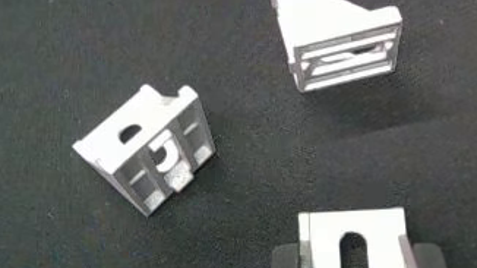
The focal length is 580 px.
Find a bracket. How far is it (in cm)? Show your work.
Position in the image: (148, 148)
Endpoints: (110, 182), (200, 106)
Apparent span = √((200 − 110)² + (182 − 106)²) = 118 px
Real span ≈ 3.5 cm
Depth = focal length × real span / apparent span = 580 × 3.5 / 118 = 17.2 cm
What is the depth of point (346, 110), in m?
0.222
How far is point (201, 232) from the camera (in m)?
0.198
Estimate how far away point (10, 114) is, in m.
0.224
